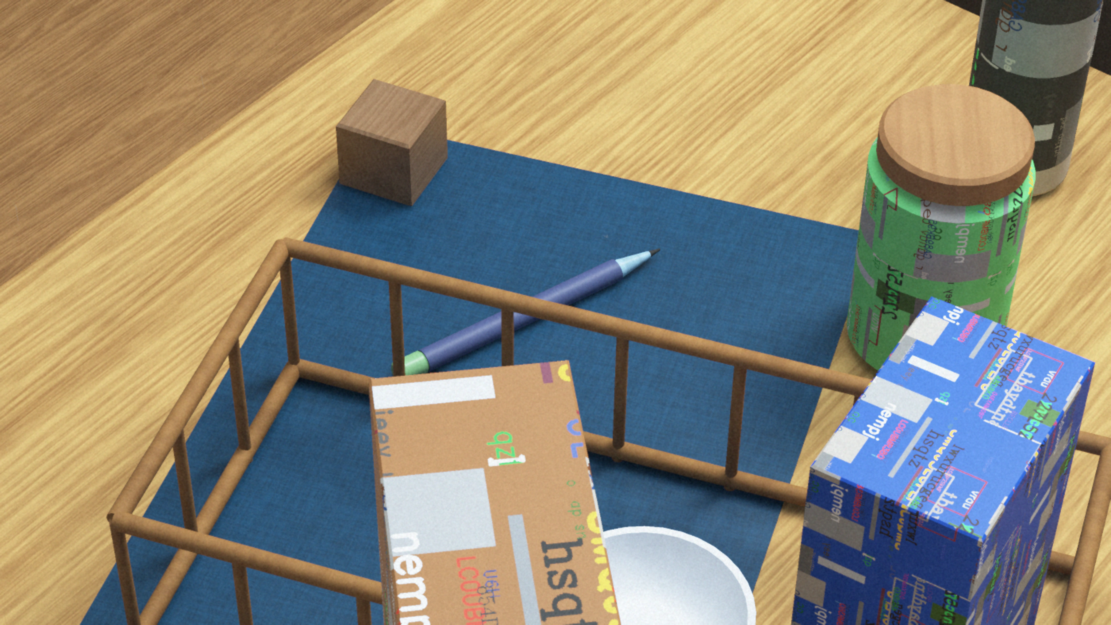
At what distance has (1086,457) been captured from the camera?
1065 millimetres

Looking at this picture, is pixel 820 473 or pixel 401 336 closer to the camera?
pixel 820 473

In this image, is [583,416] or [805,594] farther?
[583,416]

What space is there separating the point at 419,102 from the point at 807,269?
19.8 cm

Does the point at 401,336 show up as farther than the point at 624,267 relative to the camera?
No

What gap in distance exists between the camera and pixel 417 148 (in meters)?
1.155

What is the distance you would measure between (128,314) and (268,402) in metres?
0.094

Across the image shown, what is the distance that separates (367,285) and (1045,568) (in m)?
0.346

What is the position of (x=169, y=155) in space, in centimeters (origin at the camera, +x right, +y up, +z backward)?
(-35.3, 14.3, -227.0)

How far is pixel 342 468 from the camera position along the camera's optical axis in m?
1.056

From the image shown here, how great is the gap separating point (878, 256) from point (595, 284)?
0.459 feet

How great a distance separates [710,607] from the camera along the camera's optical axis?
3.253ft

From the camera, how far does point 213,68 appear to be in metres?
2.360

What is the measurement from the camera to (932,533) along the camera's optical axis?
83.0cm

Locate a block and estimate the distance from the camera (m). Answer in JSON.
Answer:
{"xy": [392, 142], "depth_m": 1.149}

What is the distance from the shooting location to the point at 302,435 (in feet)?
3.507

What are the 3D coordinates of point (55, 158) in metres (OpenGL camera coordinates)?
(-0.456, 0.141, -2.266)

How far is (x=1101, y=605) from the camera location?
3.305ft
